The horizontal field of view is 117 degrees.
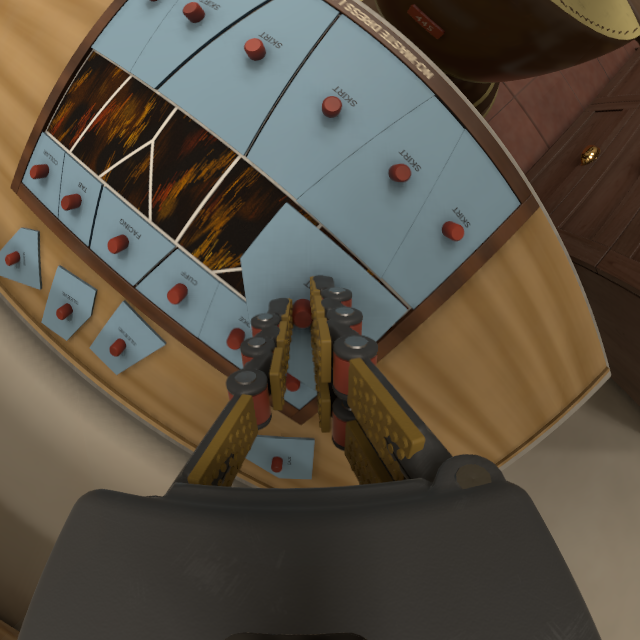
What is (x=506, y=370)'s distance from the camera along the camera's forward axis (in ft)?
0.980

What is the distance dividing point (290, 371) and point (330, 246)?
87mm

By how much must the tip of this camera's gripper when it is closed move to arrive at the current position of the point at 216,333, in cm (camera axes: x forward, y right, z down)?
(8.6, -7.7, 0.8)

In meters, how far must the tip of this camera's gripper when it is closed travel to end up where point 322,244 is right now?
0.047

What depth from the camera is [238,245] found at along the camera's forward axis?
0.227 metres

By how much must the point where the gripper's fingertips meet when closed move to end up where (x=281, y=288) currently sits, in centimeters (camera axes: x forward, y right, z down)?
(1.5, -1.3, -2.1)

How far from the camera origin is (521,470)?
30.92 inches

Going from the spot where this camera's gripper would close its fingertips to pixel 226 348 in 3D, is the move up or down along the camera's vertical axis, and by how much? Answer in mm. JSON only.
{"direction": "down", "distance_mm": 22}

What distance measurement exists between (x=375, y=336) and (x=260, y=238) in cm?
9.4

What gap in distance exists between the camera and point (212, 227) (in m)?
0.220

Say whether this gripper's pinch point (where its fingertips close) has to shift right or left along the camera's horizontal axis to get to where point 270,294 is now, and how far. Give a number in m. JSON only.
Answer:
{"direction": "left", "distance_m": 0.019}

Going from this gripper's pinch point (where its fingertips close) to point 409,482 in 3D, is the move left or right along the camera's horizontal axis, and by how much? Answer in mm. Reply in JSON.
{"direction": "right", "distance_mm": 27}

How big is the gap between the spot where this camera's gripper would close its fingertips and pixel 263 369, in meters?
0.054

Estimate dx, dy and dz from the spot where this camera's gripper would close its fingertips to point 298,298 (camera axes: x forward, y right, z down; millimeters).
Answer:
(18, -3, -16)

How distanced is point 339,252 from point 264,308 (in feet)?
0.184

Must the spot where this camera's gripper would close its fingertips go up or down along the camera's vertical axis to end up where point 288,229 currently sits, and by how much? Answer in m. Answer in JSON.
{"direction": "up", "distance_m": 0.053}

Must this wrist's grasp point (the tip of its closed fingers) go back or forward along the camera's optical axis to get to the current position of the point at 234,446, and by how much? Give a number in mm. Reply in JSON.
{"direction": "back", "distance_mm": 83}

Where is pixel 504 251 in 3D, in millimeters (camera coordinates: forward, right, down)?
(242, 164, -61)

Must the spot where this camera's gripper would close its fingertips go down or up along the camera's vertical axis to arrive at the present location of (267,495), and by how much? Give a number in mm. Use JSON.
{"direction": "down", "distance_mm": 30}

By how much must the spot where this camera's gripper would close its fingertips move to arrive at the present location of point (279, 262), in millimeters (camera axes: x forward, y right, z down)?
(8, -13, -36)
